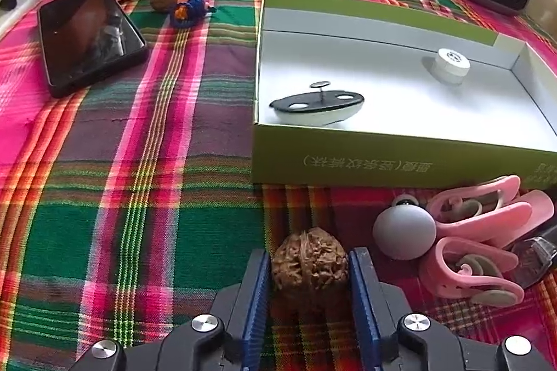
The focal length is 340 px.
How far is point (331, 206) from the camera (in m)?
0.15
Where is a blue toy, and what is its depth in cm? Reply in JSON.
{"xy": [190, 11], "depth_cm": 22.8}
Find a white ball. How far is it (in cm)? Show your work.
Position in the image: (403, 233)
Edge pixels: (383, 253), (425, 210)
Size in pixels = √((425 − 383)² + (253 − 210)²) = 60 px
Real size ≈ 2.4 cm
Depth = focal length × real size ÷ size in pixels = 340 × 2.4 ÷ 60 = 13.6 cm
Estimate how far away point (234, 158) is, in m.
0.16
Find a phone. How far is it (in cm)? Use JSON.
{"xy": [89, 39], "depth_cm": 19.5}
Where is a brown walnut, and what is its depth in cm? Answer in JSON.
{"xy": [308, 272], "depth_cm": 10.7}
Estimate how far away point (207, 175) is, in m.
0.15
